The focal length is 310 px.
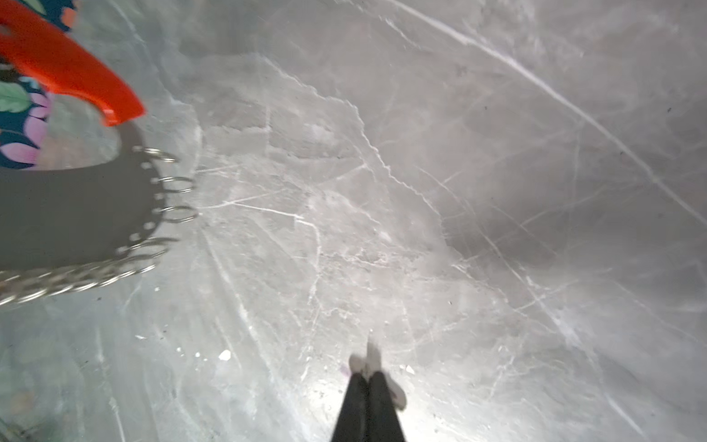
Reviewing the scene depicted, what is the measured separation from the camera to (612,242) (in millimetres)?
176

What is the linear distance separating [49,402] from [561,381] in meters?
0.56

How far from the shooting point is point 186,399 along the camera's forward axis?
0.31 meters

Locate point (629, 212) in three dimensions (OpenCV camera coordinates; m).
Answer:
(0.163, -0.005, 0.174)

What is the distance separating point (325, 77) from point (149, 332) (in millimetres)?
312

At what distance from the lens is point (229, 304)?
0.30 meters

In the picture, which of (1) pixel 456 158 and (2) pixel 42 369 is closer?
(1) pixel 456 158

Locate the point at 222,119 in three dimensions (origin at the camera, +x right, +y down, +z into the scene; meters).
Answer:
(-0.142, -0.105, 0.339)

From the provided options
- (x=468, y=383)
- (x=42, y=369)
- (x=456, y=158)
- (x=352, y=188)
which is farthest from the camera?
(x=42, y=369)

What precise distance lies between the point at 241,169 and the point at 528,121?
0.26 meters

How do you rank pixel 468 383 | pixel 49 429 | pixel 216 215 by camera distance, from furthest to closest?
pixel 49 429
pixel 216 215
pixel 468 383

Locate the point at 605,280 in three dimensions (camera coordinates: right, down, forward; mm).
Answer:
(149, 33, 175)

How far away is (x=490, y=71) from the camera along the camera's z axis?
0.720 ft

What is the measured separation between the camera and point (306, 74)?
296 millimetres

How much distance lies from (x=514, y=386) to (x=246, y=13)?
41.7 centimetres

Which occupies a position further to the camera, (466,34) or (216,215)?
(216,215)

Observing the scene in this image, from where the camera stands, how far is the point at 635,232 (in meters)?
0.17

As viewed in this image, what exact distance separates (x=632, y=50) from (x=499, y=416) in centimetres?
23.1

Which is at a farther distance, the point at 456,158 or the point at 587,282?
the point at 456,158

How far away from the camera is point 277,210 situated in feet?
0.95

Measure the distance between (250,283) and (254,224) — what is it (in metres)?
0.05

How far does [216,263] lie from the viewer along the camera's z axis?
0.31 metres

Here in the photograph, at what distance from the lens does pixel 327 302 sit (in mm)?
253
